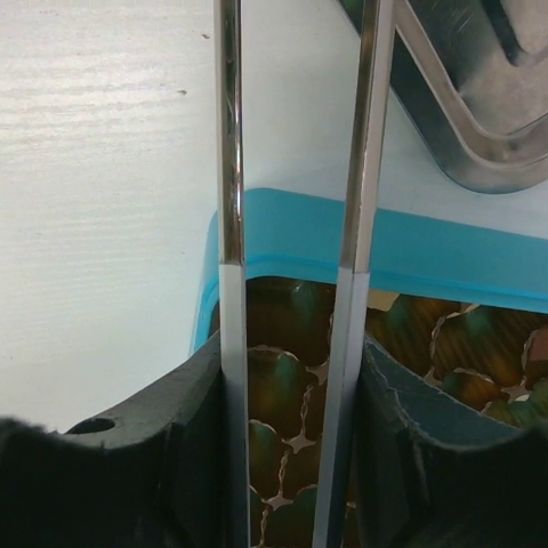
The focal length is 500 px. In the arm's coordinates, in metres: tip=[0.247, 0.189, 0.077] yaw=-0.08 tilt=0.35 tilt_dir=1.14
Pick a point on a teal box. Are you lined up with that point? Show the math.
Teal box: at (454, 257)
Where the gripper would land: (291, 331)
Gap right in the image: about 0.067 m
Gap up in the image: about 0.000 m
Image right, in the arm's axes = (cos(yaw), sin(yaw)) = (cos(-0.08), sin(-0.08)) = (0.997, -0.080)
Image up, in the arm's axes = (-sin(yaw), cos(yaw)) = (0.080, 0.997)
Move = gap right * image right + gap up * image up = 0.067 * (0.997, -0.080) + 0.000 * (0.080, 0.997) = (0.067, -0.005) m
Goal = tip + move = (0.247, 0.189) + (0.067, -0.005) = (0.314, 0.184) m
Distance to move = sqrt(0.067^2 + (-0.005)^2) = 0.067 m
Lined up (within 0.02 m)? 0.067 >= 0.02, so no
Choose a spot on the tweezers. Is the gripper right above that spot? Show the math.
Tweezers: at (364, 137)
Where the gripper would land: (291, 331)
Gap right in the image: about 0.014 m
Gap up in the image: about 0.064 m
Image right, in the arm's axes = (cos(yaw), sin(yaw)) = (cos(-0.08), sin(-0.08)) = (0.997, -0.080)
Image up, in the arm's axes = (-sin(yaw), cos(yaw)) = (0.080, 0.997)
Move = gap right * image right + gap up * image up = 0.014 * (0.997, -0.080) + 0.064 * (0.080, 0.997) = (0.019, 0.063) m
Goal = tip + move = (0.247, 0.189) + (0.019, 0.063) = (0.266, 0.252) m
Distance to move = sqrt(0.019^2 + 0.063^2) = 0.066 m
Lined up (within 0.02 m)? 0.066 >= 0.02, so no
